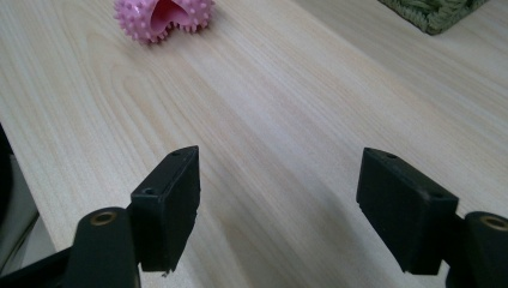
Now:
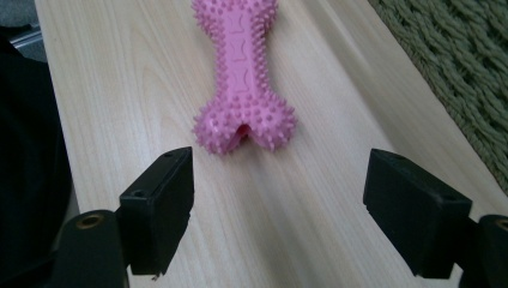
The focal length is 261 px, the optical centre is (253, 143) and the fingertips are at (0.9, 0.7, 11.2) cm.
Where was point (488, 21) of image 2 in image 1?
out of view
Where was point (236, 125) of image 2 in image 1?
[155, 0]
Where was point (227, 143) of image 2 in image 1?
[150, 22]
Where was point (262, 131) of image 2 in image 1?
[185, 4]
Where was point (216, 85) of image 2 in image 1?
out of view
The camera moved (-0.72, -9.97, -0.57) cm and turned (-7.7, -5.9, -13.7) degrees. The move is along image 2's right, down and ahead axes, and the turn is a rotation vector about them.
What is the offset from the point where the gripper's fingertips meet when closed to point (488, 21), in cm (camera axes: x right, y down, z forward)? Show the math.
Same point in image 1: out of view, so can't triangulate
Estimated depth ≈ 12.2 cm
Right of the camera = (x - centre x) × depth / focal length = (488 - 253) × 12.2 / 261 = 11.0 cm
Down from the camera = (y - centre y) × depth / focal length = (21 - 143) × 12.2 / 261 = -5.7 cm
Offset = (right, down, depth) - fingertips = (11.0, -5.7, 12.2) - (0.9, 0.7, 11.2) = (10.1, -6.4, 1.0) cm
Between the fingers? no
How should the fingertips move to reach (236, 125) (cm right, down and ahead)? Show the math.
Same point in image 1: (155, 0)
Lens distortion: small
Corrected for the turn = (155, 0) rotated by (7.7, 5.9, 13.7) degrees = (220, -62)
Disparity in y = -62 - 125 = -187 px
Pixels from centre = -62 - 143 = -205 px
Depth = (focal length × move down - pixels from centre × move ahead) / disparity = (261 × (-9.97) - (-205) × (-0.57)) / (-187) = (-2602.17 - 116.85) / (-187) = -2719.02 / (-187) = 14.5 cm
Right of the camera = (x - centre x) × depth / focal length = (236 - 253) × 14.5 / 261 = -0.9 cm
Down from the camera = (y - centre y) × depth / focal length = (125 - 143) × 14.5 / 261 = -1.0 cm
Offset = (right, down, depth) - fingertips = (-0.9, -1.0, 14.5) - (0.9, 0.7, 11.2) = (-1.8, -1.7, 3.3) cm
Between the fingers? no
